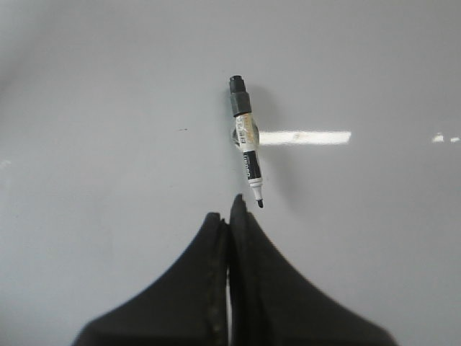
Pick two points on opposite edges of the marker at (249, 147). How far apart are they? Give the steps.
Physical span ≈ 13.6 cm
Edges: (234, 75), (262, 205)
Apparent span = √((262 - 234)² + (205 - 75)²) = 133 px
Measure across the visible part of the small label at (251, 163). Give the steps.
Physical span ≈ 2.8 cm
Edges: (249, 151), (254, 178)
Apparent span = √((254 - 249)² + (178 - 151)²) = 27 px
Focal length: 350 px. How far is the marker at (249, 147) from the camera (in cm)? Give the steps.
Distance = focal length × physical span / apparent span = 350 × 13.6 / 133 = 35.8 cm
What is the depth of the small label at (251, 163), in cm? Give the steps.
Distance = focal length × physical span / apparent span = 350 × 2.8 / 27 = 36.3 cm
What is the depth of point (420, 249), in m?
0.391
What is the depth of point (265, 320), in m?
0.063
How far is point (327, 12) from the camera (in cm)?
39.1
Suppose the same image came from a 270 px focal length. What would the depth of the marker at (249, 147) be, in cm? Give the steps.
Distance = focal length × physical span / apparent span = 270 × 13.6 / 133 = 27.6 cm
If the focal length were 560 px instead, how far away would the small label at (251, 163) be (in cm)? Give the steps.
Distance = focal length × physical span / apparent span = 560 × 2.8 / 27 = 58.1 cm
